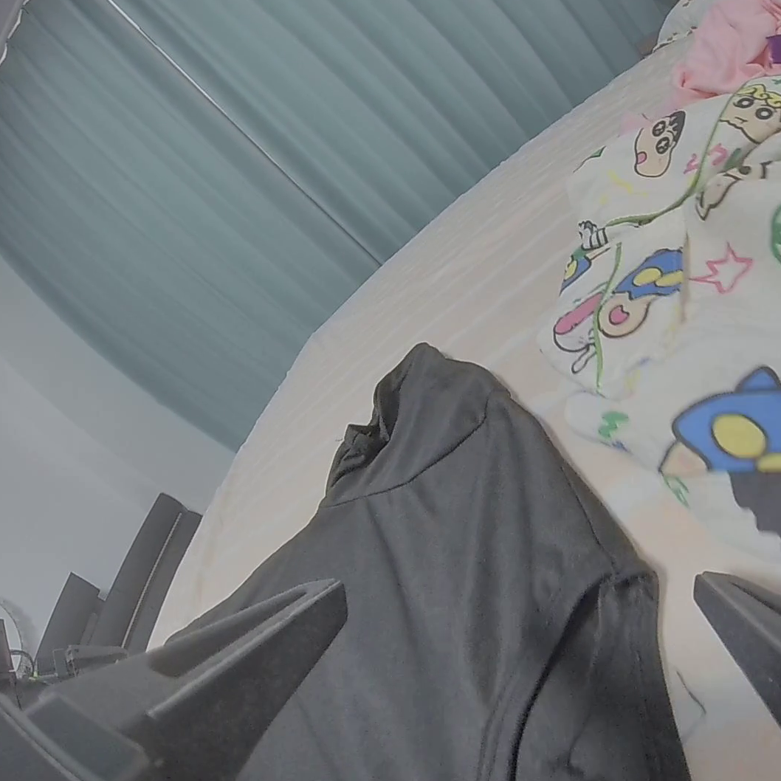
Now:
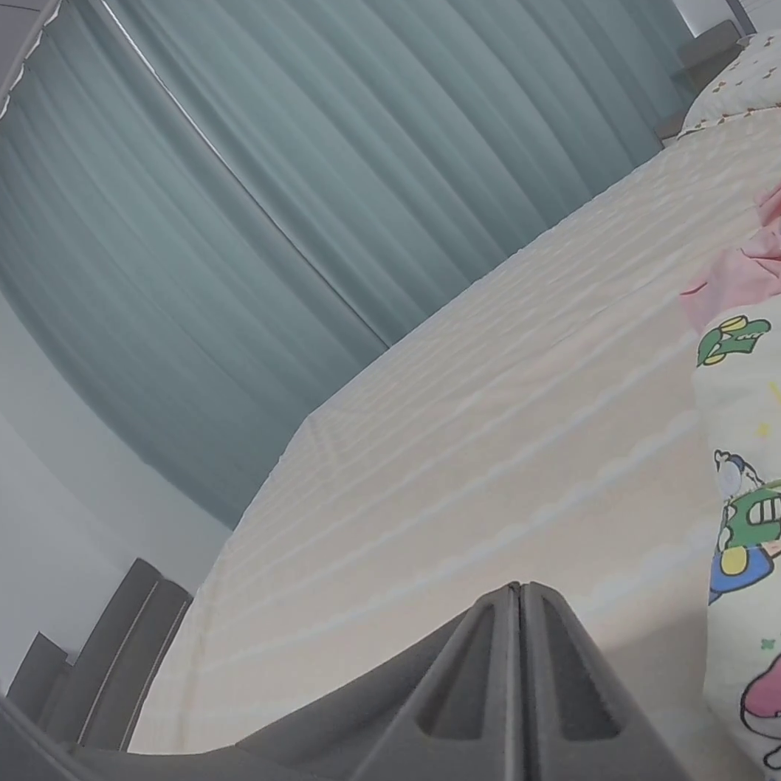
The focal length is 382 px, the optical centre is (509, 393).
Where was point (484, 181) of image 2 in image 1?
[468, 101]
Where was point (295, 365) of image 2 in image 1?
[297, 291]
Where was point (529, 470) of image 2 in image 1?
[476, 296]
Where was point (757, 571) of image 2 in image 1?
[581, 269]
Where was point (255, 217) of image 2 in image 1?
[249, 153]
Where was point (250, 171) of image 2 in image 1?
[241, 110]
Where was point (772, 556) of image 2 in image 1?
[591, 258]
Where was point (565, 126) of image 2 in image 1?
[545, 45]
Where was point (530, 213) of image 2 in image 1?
[512, 128]
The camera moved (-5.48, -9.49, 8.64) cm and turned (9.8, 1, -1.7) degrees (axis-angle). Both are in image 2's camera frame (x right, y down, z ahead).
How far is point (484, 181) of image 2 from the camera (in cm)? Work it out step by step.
In image 1: (468, 101)
Lens distortion: too large to triangulate
Estimated depth ≈ 125.8 cm
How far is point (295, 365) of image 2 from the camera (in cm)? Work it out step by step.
In image 1: (297, 291)
Lens distortion: too large to triangulate
Estimated depth ≈ 152.9 cm
